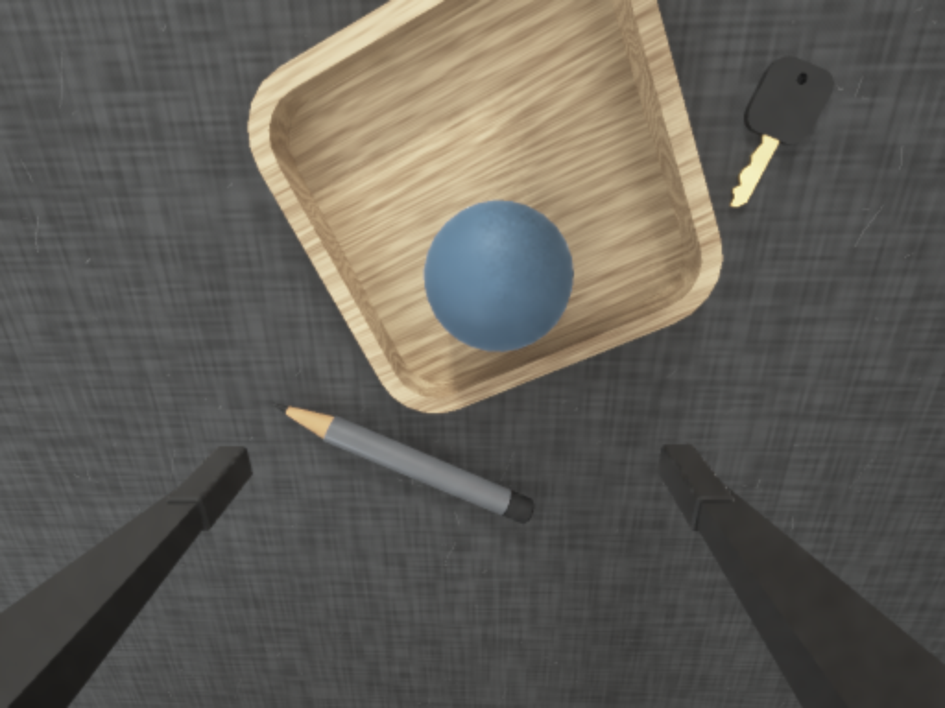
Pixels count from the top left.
From the jaws, how far left or right is the marker? -> 27 millimetres to the left
In gripper-forward terms, how far away is the key from the tips? -> approx. 109 millimetres
Sideways and up-down adjustment to point the claw at the tray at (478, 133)? -> 5 millimetres to the right, then 79 millimetres up
Is it point (89, 181) or the ball that's closer to the gripper fingers? -> the ball
Need the left-right offset of point (281, 28) wrt the fingertips. -> 72 millimetres to the left
Fingertips to point (905, 246): how far? -> approx. 221 millimetres
How far forward is the marker, measured from the fingertips along where the gripper points? -> approx. 99 millimetres
Where does the key sit, left or right, with respect to the gripper? -> right
